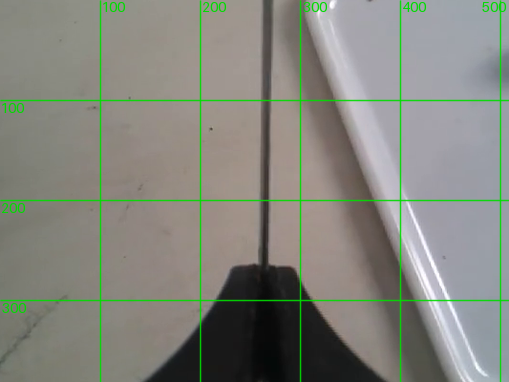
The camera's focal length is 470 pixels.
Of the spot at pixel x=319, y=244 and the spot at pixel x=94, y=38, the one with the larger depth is the spot at pixel x=94, y=38.
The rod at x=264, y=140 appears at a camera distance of 267 mm.
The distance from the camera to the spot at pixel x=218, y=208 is 259 mm.
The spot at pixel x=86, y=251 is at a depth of 259 mm.
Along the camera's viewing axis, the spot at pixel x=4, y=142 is 282 mm out.
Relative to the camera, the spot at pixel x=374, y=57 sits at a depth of 272 mm.
